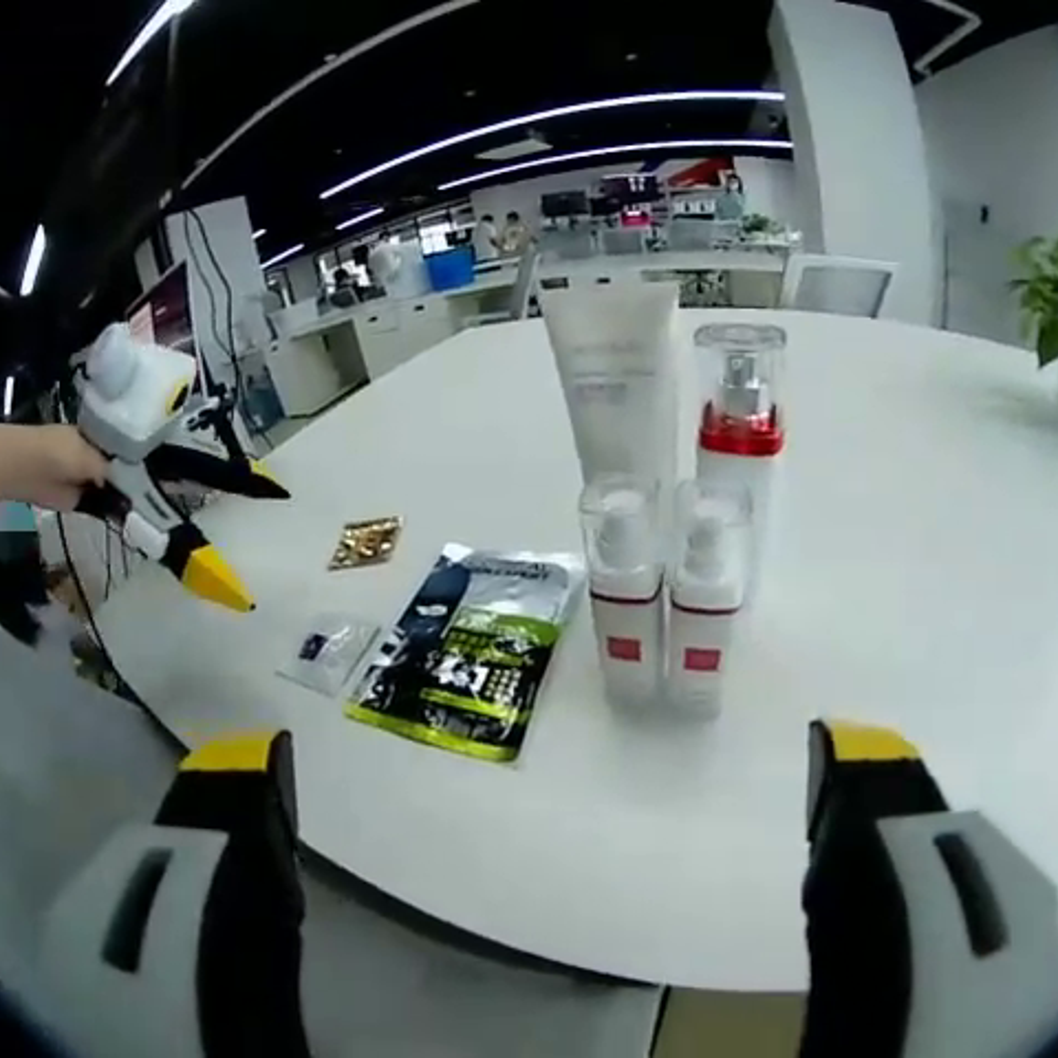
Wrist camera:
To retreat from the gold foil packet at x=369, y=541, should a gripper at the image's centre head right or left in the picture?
Right
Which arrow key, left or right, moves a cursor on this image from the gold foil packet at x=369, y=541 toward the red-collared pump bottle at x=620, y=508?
Right
